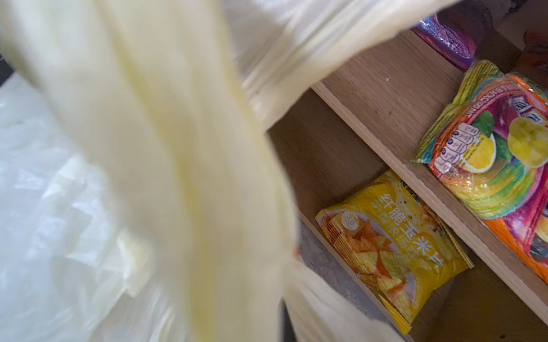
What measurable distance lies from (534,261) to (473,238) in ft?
0.107

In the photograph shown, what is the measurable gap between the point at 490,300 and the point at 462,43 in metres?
0.227

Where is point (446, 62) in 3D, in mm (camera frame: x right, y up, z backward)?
(164, 99, -287)

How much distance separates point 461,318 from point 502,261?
0.447 ft

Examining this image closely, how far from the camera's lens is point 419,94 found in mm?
255

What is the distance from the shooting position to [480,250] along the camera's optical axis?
212 mm

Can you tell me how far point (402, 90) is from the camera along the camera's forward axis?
0.824 ft

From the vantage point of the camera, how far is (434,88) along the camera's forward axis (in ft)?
0.867

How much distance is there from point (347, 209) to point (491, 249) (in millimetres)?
150

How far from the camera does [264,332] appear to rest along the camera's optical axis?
80 millimetres

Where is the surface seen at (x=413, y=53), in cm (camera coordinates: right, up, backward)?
(13.0, 10.4, -27.9)

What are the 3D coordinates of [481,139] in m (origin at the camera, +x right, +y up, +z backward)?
(0.138, 0.020, -0.205)

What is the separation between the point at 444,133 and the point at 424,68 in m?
0.089

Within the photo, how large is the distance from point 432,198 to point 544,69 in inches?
6.74

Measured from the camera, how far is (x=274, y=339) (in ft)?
0.253

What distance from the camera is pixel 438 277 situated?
0.334m

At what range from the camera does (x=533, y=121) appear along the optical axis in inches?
9.03

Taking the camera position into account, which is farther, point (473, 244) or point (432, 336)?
point (432, 336)

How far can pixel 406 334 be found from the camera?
30.6 cm
